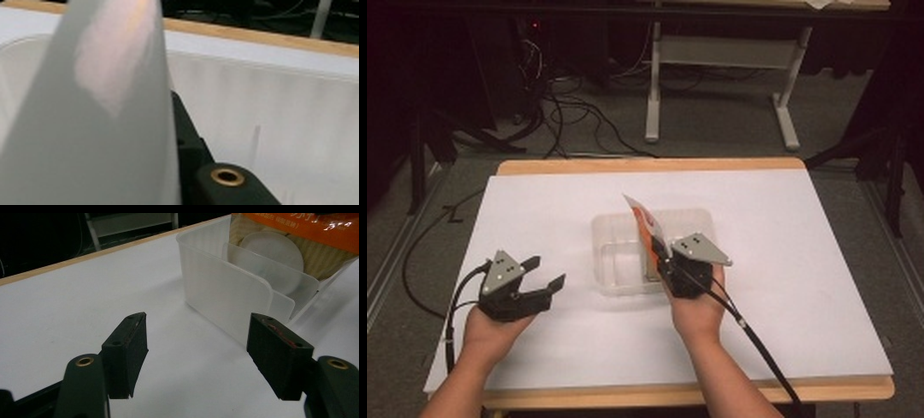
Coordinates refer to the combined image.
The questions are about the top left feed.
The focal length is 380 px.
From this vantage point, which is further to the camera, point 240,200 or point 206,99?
point 206,99

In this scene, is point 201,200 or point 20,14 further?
point 20,14

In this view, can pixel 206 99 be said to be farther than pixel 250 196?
Yes

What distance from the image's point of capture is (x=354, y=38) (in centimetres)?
184.3

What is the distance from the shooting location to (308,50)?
395 mm

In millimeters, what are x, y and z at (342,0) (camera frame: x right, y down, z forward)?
(617, -393, 1629)

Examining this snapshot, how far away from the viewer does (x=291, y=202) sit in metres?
0.227

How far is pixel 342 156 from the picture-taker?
0.671ft

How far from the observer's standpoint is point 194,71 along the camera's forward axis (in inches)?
7.97

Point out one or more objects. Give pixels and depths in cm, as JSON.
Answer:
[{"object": "container", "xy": [331, 120], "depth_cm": 19.7}]

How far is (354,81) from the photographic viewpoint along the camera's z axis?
0.188 m

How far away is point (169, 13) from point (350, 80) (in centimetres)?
182.8

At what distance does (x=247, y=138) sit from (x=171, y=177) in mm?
137

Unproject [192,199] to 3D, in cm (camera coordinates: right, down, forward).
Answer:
(0.2, 1.8, 7.3)

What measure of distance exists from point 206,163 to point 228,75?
0.120 meters

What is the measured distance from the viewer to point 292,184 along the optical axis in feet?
0.720

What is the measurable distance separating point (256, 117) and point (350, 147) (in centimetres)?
4.5

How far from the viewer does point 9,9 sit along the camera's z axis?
468mm
